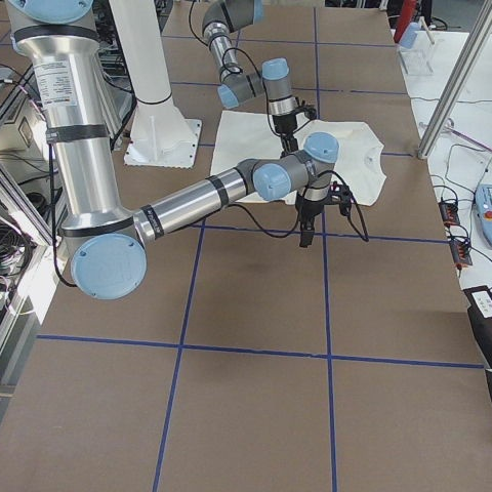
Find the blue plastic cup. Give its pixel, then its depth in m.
(407, 40), 1.978 m
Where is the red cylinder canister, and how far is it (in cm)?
(406, 14), 200.7 cm
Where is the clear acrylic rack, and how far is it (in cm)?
(418, 59), 197.6 cm
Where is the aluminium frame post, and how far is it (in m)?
(488, 16), 1.016 m
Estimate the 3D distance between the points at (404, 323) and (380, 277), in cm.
15.3
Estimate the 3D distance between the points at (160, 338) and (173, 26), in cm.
172.5
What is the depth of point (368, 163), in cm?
141.4
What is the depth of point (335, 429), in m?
0.905
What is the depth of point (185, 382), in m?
0.964
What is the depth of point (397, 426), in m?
0.908
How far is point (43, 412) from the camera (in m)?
0.925
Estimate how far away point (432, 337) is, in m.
1.033
